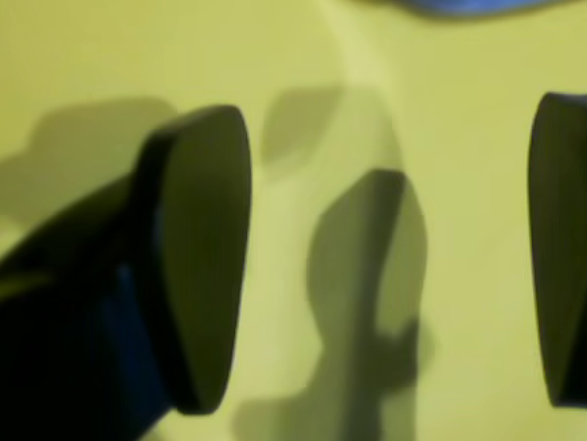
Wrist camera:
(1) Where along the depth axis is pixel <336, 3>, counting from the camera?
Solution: 6.2 inches
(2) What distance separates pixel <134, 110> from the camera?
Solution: 5.9 inches
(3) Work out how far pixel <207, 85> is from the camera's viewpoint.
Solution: 6.0 inches
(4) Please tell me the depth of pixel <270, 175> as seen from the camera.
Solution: 6.1 inches
